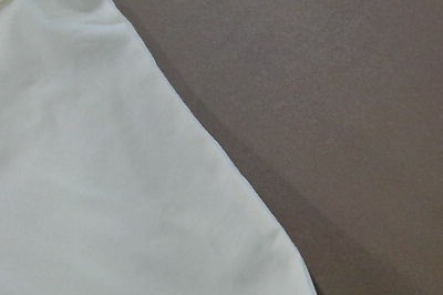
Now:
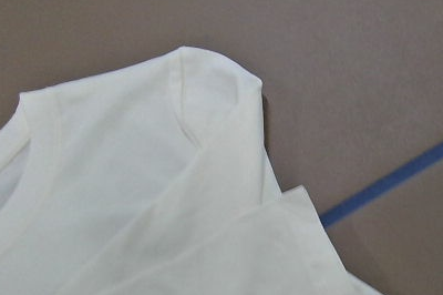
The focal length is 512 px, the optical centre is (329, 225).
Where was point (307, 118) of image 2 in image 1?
out of view
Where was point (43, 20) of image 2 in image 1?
out of view
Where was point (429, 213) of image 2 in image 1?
out of view
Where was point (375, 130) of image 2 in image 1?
out of view
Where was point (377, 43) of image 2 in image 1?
out of view
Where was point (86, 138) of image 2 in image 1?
out of view
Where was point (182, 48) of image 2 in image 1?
out of view
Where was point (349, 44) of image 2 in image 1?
out of view
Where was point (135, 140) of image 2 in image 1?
out of view
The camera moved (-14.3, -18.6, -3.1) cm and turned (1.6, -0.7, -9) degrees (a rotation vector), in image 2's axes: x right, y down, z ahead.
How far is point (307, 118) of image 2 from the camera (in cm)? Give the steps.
Match in image 1: out of view, so can't triangulate
Depth by eye: about 35.9 cm
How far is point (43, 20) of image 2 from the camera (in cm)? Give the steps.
Match in image 1: out of view, so can't triangulate
Depth by eye: about 41.9 cm
